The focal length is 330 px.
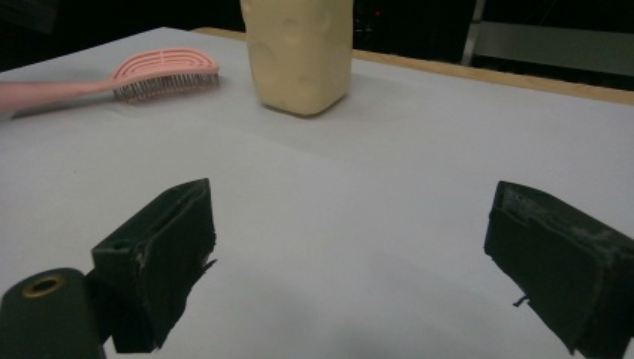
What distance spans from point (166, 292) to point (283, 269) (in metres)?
0.12

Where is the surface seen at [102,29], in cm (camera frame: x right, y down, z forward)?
(-68.6, -48.0, 103.3)

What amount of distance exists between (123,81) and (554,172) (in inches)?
16.07

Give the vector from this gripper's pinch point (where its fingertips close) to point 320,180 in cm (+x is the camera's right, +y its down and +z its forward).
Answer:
(-0.6, -0.6, 13.2)

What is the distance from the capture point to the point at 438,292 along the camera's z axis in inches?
6.64

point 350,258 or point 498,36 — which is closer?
point 350,258

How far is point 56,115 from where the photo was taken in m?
0.35

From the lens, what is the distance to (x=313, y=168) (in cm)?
25.7

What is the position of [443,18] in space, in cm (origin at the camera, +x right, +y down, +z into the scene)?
(59.2, -74.8, 150.7)

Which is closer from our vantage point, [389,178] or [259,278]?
[259,278]

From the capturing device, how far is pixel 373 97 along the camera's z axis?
0.35 metres

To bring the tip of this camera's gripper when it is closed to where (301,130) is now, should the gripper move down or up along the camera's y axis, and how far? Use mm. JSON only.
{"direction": "up", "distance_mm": 51}

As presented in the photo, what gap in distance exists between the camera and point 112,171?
264 millimetres

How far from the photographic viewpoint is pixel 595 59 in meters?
1.32

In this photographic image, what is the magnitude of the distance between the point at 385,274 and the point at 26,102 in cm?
39.5

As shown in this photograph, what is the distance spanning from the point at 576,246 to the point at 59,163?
34.6cm

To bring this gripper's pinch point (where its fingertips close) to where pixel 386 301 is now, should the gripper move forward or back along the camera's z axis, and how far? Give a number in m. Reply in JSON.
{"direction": "forward", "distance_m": 0.054}

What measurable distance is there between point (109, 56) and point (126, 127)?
26.6 centimetres

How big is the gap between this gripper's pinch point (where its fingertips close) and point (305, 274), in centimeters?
8.4

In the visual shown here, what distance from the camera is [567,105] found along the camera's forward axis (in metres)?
0.32

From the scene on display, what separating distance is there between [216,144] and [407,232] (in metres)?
0.18

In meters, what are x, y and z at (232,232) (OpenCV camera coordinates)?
(-0.053, 0.034, 0.207)

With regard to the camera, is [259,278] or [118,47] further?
[118,47]

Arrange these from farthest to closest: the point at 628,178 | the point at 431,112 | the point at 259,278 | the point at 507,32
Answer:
the point at 507,32 > the point at 431,112 > the point at 628,178 > the point at 259,278

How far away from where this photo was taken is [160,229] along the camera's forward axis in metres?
0.07

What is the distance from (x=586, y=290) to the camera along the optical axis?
62 millimetres

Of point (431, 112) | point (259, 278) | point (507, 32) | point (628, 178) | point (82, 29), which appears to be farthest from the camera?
point (507, 32)
